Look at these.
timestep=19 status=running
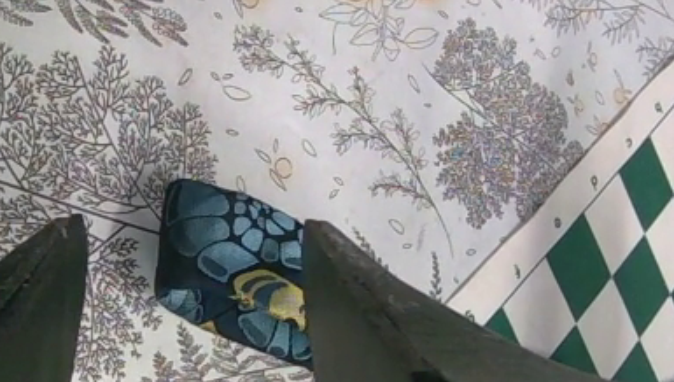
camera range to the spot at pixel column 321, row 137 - 0.285 m
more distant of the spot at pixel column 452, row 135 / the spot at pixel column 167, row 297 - the spot at pixel column 452, row 135
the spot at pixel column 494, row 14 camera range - 0.355 m
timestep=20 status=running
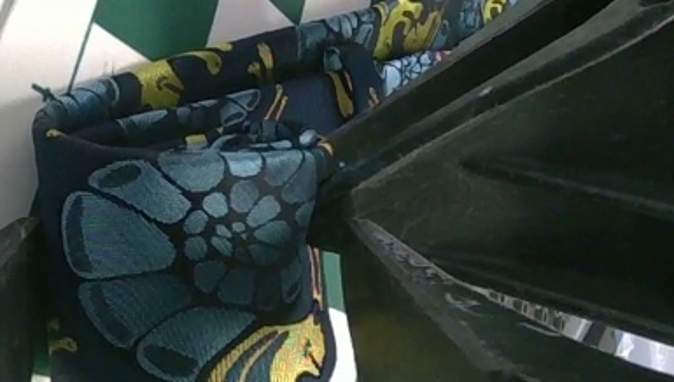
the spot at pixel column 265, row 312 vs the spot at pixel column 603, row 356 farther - the spot at pixel column 265, row 312
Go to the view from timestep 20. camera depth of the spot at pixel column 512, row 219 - 0.159 m
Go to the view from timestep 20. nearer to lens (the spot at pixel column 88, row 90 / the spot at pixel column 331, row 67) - the spot at pixel column 88, row 90
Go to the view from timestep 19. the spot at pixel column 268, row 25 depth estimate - 0.271 m
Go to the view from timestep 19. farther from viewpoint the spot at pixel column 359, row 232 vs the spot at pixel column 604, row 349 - the spot at pixel column 604, row 349
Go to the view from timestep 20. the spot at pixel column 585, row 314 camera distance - 0.159 m
